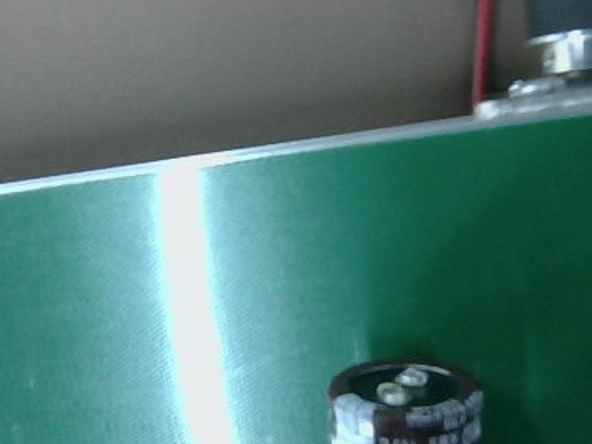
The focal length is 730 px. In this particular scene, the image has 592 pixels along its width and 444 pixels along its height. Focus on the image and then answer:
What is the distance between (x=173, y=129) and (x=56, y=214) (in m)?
0.07

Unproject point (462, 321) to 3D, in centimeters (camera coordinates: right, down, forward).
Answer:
(3.5, 2.1, 15.3)

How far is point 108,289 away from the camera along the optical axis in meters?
0.17

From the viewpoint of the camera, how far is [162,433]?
6.93 inches

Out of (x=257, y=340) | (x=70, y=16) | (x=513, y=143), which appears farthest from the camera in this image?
(x=70, y=16)

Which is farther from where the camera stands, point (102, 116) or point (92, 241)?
point (102, 116)

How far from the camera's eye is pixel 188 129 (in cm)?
23.1

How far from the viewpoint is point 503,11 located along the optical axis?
0.656ft

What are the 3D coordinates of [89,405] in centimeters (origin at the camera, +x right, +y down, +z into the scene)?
(-5.0, 4.4, 18.0)

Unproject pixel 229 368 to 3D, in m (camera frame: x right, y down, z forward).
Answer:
(-0.015, 0.034, 0.169)

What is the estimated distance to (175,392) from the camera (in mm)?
173

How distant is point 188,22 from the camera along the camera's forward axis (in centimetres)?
22.5

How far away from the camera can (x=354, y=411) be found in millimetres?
134

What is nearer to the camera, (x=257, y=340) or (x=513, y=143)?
(x=513, y=143)

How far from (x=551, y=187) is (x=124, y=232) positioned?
93 millimetres

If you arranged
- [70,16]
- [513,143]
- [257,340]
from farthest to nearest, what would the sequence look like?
[70,16], [257,340], [513,143]

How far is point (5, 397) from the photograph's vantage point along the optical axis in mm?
185

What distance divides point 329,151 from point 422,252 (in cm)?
2.9

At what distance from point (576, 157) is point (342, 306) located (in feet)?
0.19

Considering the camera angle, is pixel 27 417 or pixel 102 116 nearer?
pixel 27 417

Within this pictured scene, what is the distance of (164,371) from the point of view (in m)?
0.17

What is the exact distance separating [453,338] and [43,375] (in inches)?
3.90

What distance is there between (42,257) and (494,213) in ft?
0.34
